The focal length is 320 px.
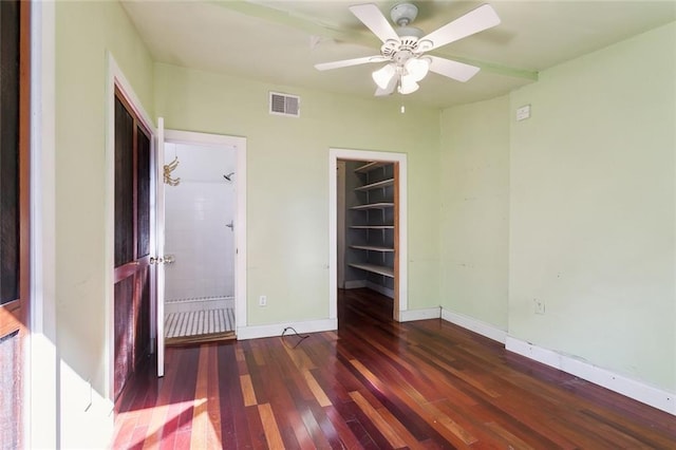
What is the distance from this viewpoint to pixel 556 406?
2123mm

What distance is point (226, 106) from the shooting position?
317 cm

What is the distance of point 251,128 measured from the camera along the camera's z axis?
10.7 ft

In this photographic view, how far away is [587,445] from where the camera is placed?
175 centimetres

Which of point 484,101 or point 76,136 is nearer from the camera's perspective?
point 76,136

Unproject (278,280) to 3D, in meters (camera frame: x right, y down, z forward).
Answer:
(-0.63, 0.58, 3.38)

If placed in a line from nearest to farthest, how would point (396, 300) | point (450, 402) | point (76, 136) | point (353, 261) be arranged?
point (76, 136) < point (450, 402) < point (396, 300) < point (353, 261)

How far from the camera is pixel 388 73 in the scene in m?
2.17

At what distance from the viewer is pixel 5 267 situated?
1016mm

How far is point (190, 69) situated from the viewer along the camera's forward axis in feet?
9.93

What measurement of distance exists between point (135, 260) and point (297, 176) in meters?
1.69

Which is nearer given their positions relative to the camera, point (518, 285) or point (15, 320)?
point (15, 320)

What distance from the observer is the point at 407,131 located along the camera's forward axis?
12.7ft

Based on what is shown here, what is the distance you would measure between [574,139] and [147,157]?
11.7 ft

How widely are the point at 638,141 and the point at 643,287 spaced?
1022mm

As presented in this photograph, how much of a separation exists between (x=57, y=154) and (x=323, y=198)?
8.18 feet

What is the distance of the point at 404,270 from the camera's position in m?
3.90

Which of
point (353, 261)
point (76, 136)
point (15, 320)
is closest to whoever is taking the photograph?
point (15, 320)

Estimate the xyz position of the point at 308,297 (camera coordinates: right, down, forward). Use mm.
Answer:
(-317, 790, 3500)

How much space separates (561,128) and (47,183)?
3382mm

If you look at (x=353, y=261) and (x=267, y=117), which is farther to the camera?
(x=353, y=261)

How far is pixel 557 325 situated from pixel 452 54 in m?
2.44

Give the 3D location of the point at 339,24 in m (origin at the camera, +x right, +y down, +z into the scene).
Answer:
(0.01, -1.39, 2.22)
